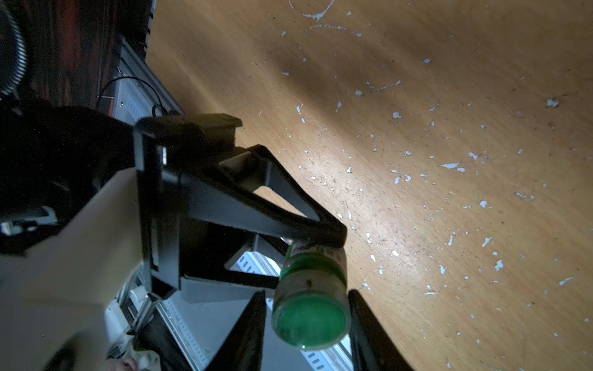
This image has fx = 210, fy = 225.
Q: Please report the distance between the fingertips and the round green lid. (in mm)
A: 18
